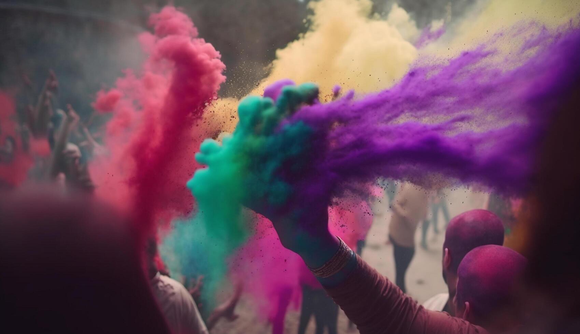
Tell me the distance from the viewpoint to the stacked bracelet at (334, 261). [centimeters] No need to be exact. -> 55cm
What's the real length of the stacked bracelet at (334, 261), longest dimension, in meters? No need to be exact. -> 0.07m
